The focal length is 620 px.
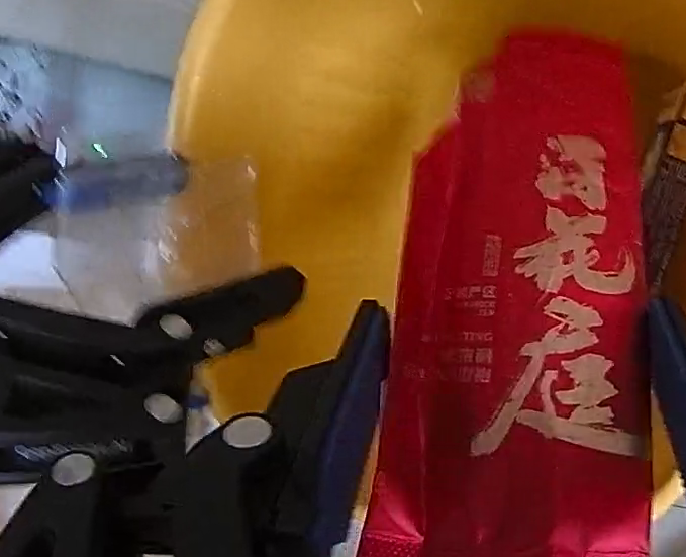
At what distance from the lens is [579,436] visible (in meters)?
0.107

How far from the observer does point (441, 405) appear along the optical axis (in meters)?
0.121

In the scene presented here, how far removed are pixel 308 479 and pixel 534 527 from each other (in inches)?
1.84

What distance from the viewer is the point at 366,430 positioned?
102 millimetres

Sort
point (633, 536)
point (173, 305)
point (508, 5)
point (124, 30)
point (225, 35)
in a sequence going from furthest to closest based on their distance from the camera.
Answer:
point (124, 30)
point (508, 5)
point (225, 35)
point (173, 305)
point (633, 536)

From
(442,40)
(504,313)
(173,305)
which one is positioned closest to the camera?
(504,313)

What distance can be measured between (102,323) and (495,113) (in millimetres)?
111

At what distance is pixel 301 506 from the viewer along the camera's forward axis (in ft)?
0.259

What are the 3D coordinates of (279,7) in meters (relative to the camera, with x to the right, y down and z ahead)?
(-0.030, -0.108, 0.238)

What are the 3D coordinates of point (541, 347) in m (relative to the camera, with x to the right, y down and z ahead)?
(0.037, 0.014, 0.115)

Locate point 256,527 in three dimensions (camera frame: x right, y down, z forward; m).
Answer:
(-0.013, 0.032, 0.075)

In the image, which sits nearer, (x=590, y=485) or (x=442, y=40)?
(x=590, y=485)

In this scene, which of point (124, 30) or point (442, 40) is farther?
point (124, 30)

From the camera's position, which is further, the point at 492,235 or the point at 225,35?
the point at 225,35

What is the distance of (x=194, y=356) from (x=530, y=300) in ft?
0.283

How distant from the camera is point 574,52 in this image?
147 mm

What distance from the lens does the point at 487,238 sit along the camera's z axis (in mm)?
127

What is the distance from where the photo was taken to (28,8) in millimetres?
447

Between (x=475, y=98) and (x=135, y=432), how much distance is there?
0.112m

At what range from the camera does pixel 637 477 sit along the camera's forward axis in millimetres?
102

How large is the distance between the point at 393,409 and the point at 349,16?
0.201 metres

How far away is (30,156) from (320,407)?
0.181m

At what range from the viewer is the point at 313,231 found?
31.7 cm
